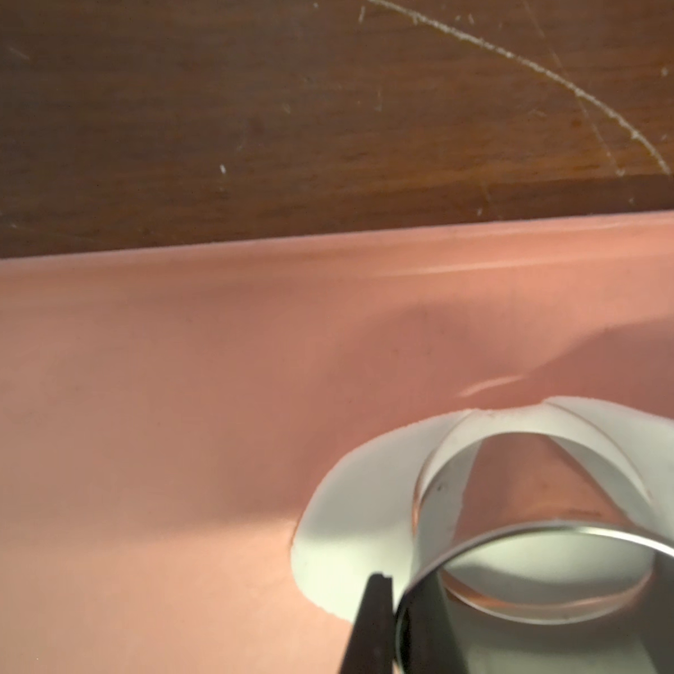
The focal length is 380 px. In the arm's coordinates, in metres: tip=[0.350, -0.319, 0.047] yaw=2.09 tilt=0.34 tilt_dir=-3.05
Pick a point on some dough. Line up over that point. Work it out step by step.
Dough: pixel (354, 513)
Going straight down, the gripper lands at: (370, 523)
Error right in the picture ≈ -0.005 m
Error up in the picture ≈ 0.003 m
Picture right, in the arm's axes = (cos(yaw), sin(yaw)) = (cos(2.09), sin(2.09)) = (-0.496, 0.868)
Picture up, in the arm's axes = (-sin(yaw), cos(yaw)) = (-0.868, -0.496)
Move = error right · picture right + error up · picture up = -0.005 · (-0.496, 0.868) + 0.003 · (-0.868, -0.496) = (0.000, -0.006) m
Target = tip + move = (0.350, -0.319) + (0.000, -0.006) = (0.350, -0.325) m
Length of the move = √(0.000² + (-0.006)²) = 0.006 m
Lined up before the move (within 0.02 m)? 0.006 < 0.02, so yes
